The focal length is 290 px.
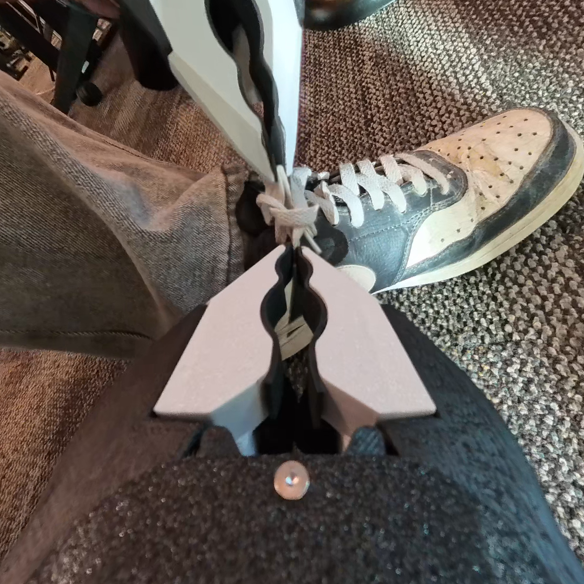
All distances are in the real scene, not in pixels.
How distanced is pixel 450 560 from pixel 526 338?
0.180 meters

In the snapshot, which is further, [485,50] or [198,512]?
[485,50]

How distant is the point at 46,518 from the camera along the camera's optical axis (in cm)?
5.1

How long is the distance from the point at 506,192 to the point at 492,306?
0.239 ft

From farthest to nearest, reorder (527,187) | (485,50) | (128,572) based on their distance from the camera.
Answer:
(485,50) → (527,187) → (128,572)

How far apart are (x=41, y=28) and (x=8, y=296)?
223.8cm

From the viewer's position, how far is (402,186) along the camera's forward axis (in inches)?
6.62

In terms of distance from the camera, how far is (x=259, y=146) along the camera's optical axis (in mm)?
135

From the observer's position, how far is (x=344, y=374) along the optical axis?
0.241 ft

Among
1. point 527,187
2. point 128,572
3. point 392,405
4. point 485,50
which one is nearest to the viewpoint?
point 128,572

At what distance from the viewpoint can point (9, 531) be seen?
35.3cm

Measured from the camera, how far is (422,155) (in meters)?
0.193

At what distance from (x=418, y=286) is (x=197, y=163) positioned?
41.1 cm

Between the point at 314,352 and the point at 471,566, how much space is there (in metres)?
0.047

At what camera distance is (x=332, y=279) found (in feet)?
0.353

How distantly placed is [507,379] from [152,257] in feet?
0.677

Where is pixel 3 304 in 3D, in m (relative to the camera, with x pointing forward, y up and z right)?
(0.143, -0.005, -0.138)

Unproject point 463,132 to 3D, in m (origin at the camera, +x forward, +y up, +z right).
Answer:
(0.191, 0.109, 0.117)

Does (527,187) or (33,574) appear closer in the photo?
(33,574)

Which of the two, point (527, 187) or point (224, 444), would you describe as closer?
point (224, 444)

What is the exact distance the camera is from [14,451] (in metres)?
0.412

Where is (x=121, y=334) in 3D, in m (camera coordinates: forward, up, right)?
(0.174, -0.024, -0.099)

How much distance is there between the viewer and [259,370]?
75 mm
